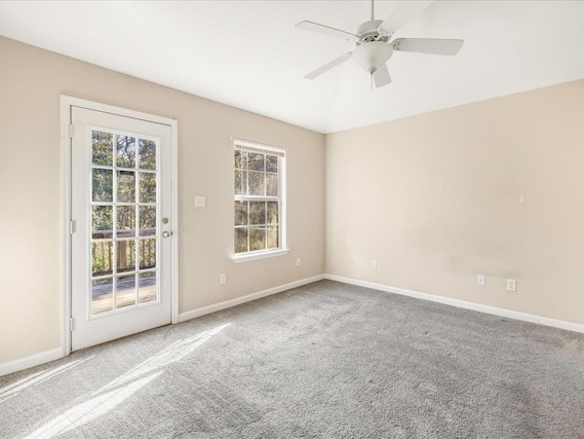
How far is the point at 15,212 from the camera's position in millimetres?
2239

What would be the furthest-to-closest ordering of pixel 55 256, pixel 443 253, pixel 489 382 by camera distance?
pixel 443 253, pixel 55 256, pixel 489 382

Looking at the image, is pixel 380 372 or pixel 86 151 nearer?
pixel 380 372

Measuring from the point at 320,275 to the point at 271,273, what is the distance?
1.11 meters

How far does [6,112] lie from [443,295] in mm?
4618

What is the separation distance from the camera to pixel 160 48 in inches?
97.9

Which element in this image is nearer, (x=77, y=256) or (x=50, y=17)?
(x=50, y=17)

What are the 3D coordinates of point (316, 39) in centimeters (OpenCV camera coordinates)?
(23, -167, 267)

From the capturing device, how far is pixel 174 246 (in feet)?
10.0

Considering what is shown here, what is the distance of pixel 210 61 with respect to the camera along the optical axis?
8.96 feet

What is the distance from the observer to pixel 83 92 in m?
2.53

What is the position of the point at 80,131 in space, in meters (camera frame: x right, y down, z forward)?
(-1.78, -0.74, 2.49)

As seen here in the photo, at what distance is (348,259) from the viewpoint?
460 cm

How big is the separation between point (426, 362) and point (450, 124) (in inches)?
109

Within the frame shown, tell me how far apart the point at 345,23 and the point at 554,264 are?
3.12m

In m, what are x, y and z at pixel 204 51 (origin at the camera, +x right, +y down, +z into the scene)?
(-0.78, -1.50, 2.61)

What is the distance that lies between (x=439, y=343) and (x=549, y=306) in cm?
138

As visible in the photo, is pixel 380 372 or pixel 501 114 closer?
pixel 380 372

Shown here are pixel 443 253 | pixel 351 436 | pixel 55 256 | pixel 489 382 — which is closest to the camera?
pixel 351 436

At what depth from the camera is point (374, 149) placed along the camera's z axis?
167 inches

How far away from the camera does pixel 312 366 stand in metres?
2.24

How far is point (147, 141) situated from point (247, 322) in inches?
83.0

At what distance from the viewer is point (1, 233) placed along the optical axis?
2.19 m
